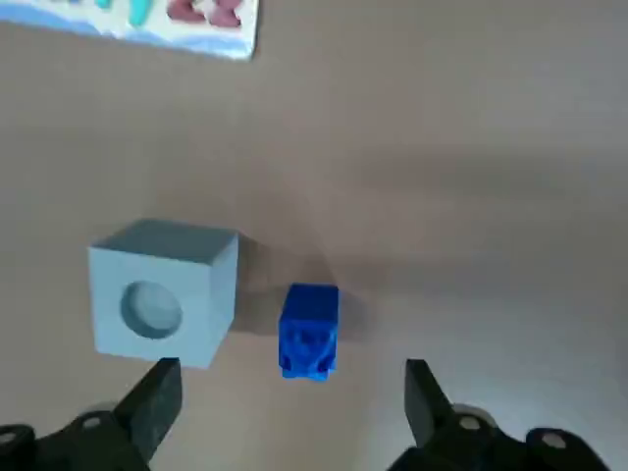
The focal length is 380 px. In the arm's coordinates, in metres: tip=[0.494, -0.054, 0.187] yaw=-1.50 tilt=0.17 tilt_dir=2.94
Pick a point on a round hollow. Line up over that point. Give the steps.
Round hollow: pixel (151, 309)
Spot straight below the gripper: (319, 236)
Offset right in the image ≈ -0.128 m
Offset up in the image ≈ -0.043 m
Image right, in the arm's axes = (cos(yaw), sin(yaw)) = (cos(-1.50), sin(-1.50)) = (0.071, -0.997)
Image up, in the arm's axes = (-sin(yaw), cos(yaw)) = (0.997, 0.071)
Move = offset right × image right + offset up × image up = -0.128 × (0.071, -0.997) + (-0.043) × (0.997, 0.071) = (-0.052, 0.125) m
Goal = tip + move = (0.494, -0.054) + (-0.052, 0.125) = (0.442, 0.071) m
Distance to move = √((-0.052)² + 0.125²) = 0.135 m
Lined up before moving (within 0.02 m)? 0.135 ≥ 0.02, so no
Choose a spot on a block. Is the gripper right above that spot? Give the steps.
Block: pixel (162, 275)
Spot straight below the gripper: (319, 236)
Offset right in the image ≈ -0.110 m
Offset up in the image ≈ -0.009 m
Image right, in the arm's axes = (cos(yaw), sin(yaw)) = (cos(-1.50), sin(-1.50)) = (0.071, -0.997)
Image up, in the arm's axes = (-sin(yaw), cos(yaw)) = (0.997, 0.071)
Move = offset right × image right + offset up × image up = -0.110 × (0.071, -0.997) + (-0.009) × (0.997, 0.071) = (-0.017, 0.109) m
Goal = tip + move = (0.494, -0.054) + (-0.017, 0.109) = (0.477, 0.055) m
Distance to move = √((-0.017)² + 0.109²) = 0.110 m
Lined up (within 0.02 m)? 0.110 ≥ 0.02, so no
